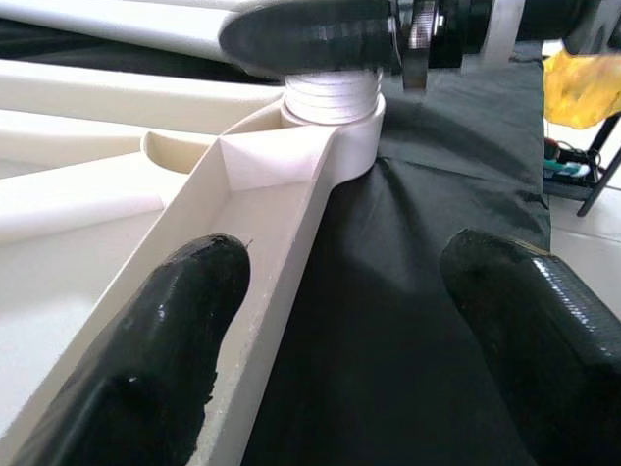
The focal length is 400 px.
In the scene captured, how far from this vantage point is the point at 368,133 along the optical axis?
210 millimetres

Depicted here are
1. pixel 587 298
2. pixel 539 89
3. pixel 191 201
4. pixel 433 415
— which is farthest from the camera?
pixel 539 89

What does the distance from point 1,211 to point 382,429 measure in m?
0.180

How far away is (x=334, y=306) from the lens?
168mm

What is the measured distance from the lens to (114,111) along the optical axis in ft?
0.745

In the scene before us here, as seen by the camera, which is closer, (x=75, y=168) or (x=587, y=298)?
(x=587, y=298)

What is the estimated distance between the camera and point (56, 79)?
0.734 ft

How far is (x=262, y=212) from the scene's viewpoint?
7.58 inches

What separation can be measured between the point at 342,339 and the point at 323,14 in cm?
12.4

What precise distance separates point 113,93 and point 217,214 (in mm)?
99

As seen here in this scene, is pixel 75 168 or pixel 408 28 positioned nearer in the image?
pixel 408 28

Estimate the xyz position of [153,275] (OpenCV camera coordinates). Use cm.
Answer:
(-2.9, 0.8, 7.6)

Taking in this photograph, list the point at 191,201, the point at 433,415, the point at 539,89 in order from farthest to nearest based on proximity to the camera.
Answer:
the point at 539,89
the point at 191,201
the point at 433,415

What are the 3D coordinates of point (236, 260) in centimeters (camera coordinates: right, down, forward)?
(-1.6, 0.6, 9.1)

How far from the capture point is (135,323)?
0.063 meters

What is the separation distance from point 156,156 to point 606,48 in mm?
200

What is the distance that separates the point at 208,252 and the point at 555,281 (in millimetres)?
65

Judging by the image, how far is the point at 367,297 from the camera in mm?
171

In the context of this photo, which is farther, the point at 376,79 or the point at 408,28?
the point at 376,79

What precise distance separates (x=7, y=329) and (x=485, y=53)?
21.3cm

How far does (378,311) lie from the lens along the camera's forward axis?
0.542ft

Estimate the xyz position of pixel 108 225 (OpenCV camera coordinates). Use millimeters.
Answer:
(-93, -4, 186)

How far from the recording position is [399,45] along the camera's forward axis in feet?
0.506
